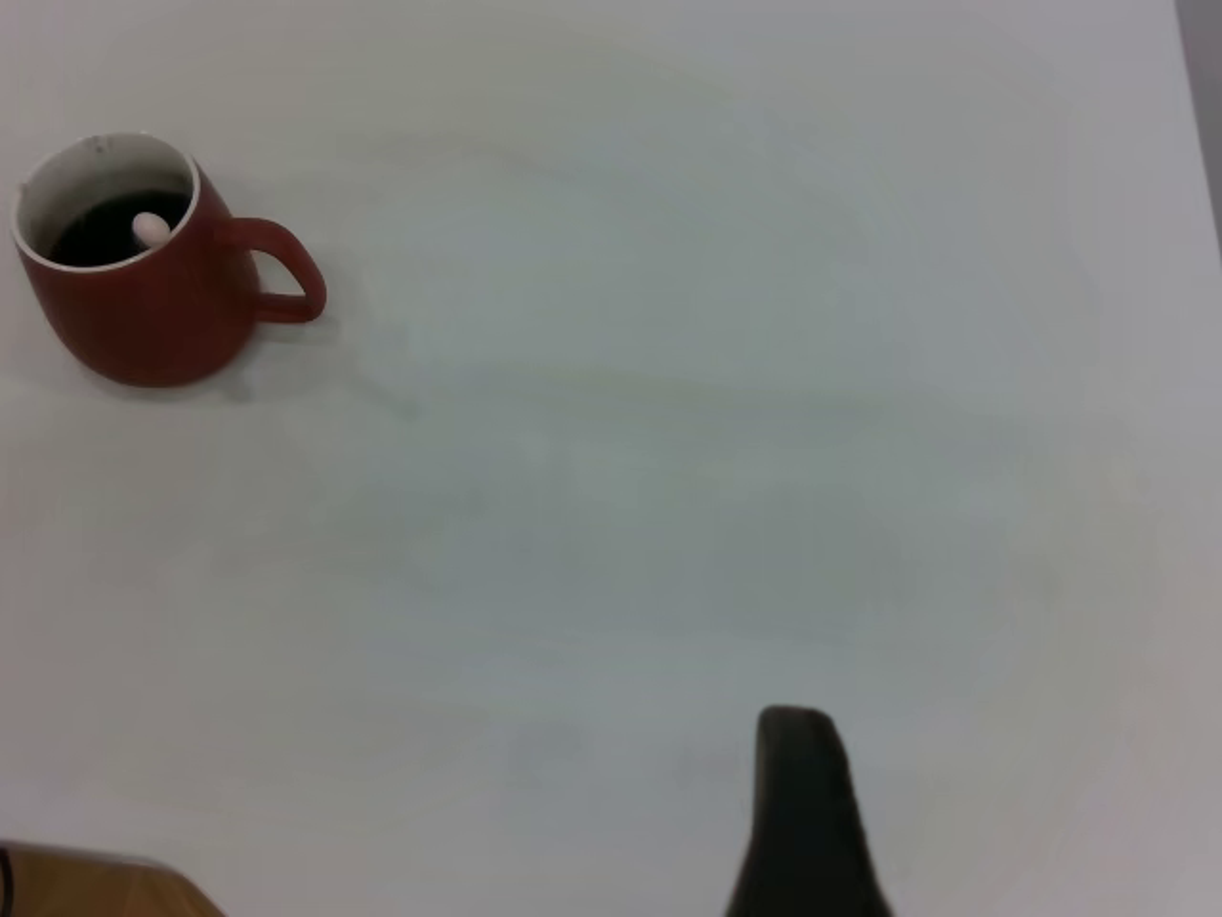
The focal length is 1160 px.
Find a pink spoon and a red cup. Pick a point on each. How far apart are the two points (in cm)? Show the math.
Pink spoon: at (147, 228), depth ≈ 52.5 cm
Red cup: at (142, 304), depth ≈ 50.4 cm
Difference in the image plane ≈ 3.8 cm
Depth difference = 52.5 − 50.4 = 2.1 cm
Straight-line distance = √(difference in the image plane² + depth difference²) = √(3.8² + 2.1²) = 4.3 cm
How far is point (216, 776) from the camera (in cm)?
47.3
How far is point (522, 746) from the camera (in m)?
0.481
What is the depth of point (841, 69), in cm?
67.1
